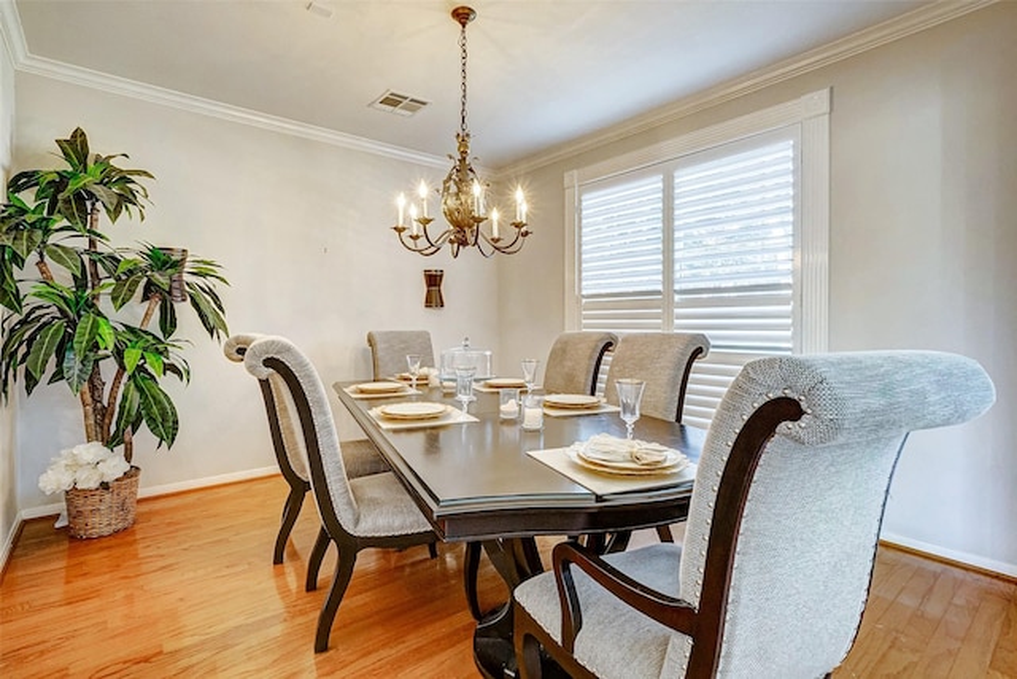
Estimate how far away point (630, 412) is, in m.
1.491
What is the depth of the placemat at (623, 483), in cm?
117.3
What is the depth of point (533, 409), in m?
1.683
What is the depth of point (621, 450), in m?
1.291
